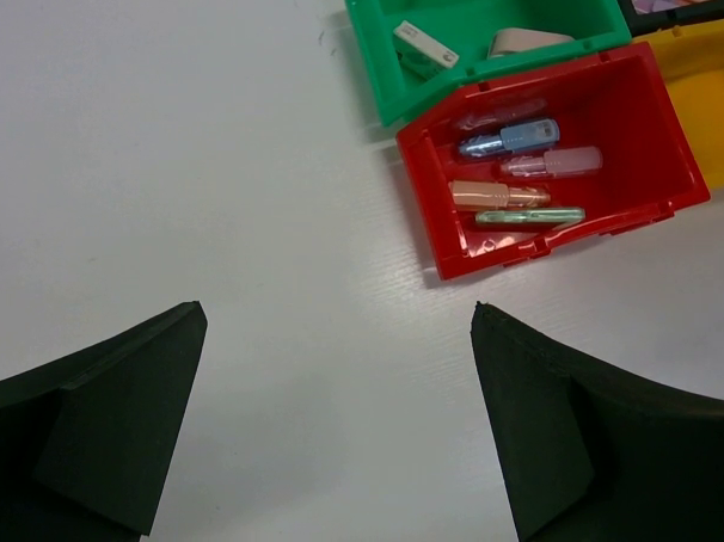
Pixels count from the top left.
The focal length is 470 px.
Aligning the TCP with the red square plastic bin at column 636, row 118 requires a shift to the right.
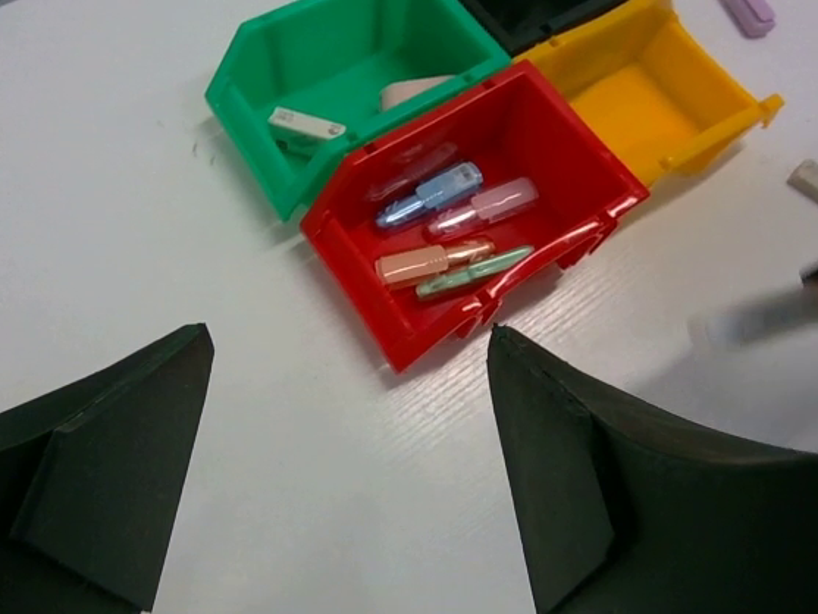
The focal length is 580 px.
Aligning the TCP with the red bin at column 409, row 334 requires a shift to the right.
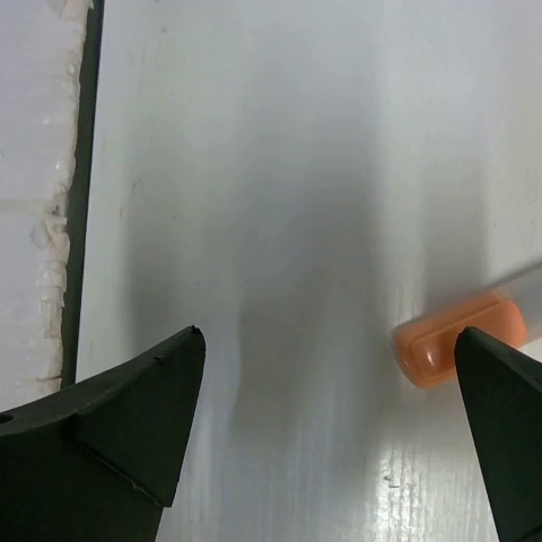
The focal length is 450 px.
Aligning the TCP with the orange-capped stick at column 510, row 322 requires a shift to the right.
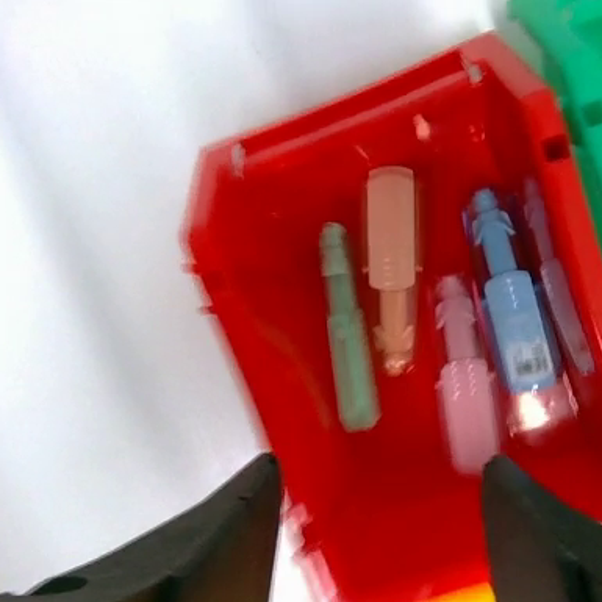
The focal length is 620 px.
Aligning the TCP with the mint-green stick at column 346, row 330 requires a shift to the left.
